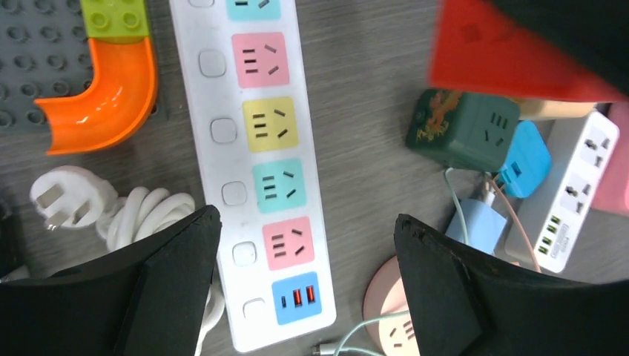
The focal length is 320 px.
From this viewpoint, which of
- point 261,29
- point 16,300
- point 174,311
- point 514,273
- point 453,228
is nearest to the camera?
point 16,300

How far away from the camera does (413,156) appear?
0.285m

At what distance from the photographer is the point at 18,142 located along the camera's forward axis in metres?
0.199

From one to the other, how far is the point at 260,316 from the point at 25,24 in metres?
0.233

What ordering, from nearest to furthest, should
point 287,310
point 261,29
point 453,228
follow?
1. point 261,29
2. point 287,310
3. point 453,228

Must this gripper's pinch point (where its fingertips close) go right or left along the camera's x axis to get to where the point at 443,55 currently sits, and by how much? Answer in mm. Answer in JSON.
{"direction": "right", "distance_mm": 61}

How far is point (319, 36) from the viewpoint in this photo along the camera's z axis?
249 millimetres

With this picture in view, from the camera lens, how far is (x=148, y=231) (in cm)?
18.7

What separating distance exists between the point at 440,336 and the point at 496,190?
253 mm

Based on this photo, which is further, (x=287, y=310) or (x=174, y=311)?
(x=287, y=310)

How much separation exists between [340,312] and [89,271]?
0.239 meters

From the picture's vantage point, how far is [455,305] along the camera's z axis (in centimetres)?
8.5

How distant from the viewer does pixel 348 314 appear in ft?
0.925

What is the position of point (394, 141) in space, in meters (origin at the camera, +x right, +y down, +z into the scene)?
(0.070, -0.032, 0.278)

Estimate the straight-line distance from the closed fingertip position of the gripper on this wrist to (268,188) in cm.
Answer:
7.7

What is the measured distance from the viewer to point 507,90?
0.123 m

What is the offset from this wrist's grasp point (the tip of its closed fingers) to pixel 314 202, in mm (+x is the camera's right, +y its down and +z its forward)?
(3, -2, 80)

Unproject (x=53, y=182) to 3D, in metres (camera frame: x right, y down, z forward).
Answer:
(-0.138, 0.002, 0.168)

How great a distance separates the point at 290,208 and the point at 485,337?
16.5 centimetres

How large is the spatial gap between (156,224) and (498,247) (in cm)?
31.6

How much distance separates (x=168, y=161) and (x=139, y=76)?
0.195 ft

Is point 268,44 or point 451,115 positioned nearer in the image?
point 268,44

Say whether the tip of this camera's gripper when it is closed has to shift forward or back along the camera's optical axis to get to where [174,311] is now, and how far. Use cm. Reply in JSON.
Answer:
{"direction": "back", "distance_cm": 5.1}

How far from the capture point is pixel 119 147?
0.709 ft

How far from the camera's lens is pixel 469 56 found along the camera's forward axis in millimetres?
133

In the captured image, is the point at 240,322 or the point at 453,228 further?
the point at 453,228

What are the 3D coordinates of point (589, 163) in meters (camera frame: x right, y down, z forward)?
(0.269, -0.015, 0.311)
